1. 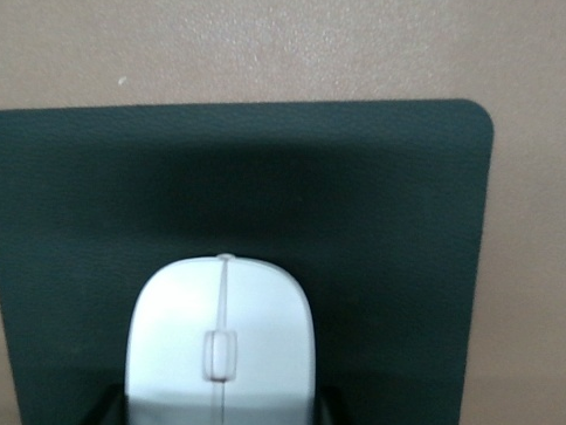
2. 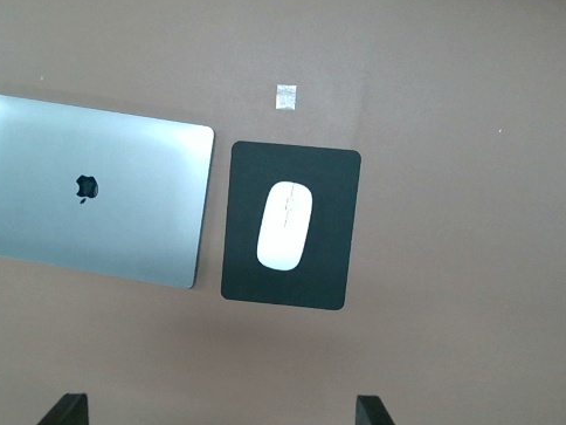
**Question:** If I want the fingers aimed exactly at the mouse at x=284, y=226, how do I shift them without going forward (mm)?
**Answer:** Right by 52 mm, up by 36 mm.

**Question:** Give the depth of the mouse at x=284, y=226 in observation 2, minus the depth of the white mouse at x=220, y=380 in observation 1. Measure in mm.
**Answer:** 445 mm.

